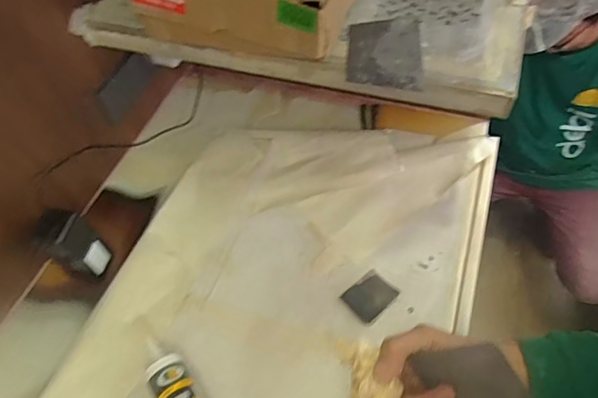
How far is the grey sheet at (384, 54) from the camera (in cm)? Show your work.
Endpoints: (346, 54), (422, 54)
Real size: about 10.1 cm
Size in pixels = 422 - 346 = 76 px
Focal length: about 460 px
Depth = focal length * real size / size in pixels = 460 * 10.1 / 76 = 61.1 cm
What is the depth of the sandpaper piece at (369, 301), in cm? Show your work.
Endpoints: (352, 314), (386, 280)
Real size: about 6.8 cm
Size in pixels = sqrt((386 - 352)^2 + (314 - 280)^2) = 48 px
Depth = focal length * real size / size in pixels = 460 * 6.8 / 48 = 65.2 cm
